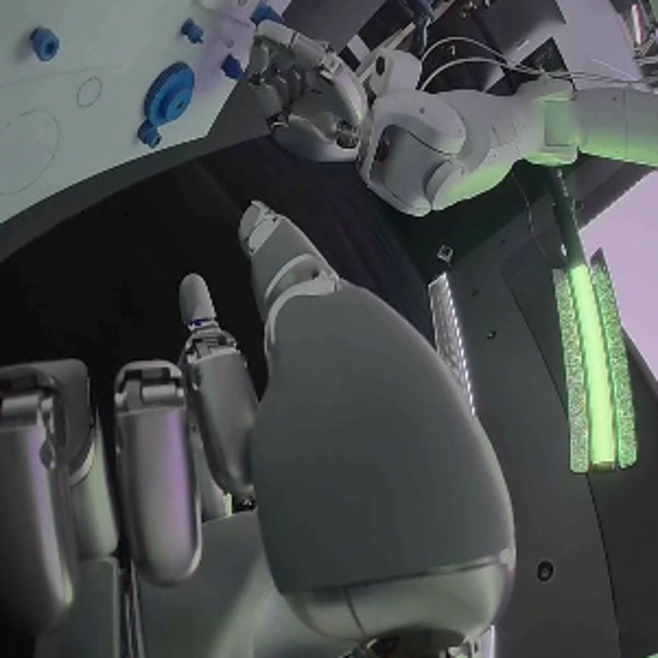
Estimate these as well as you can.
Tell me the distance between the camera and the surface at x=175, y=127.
30 cm
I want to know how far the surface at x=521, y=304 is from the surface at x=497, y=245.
86 cm
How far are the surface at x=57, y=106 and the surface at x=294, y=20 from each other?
34 cm
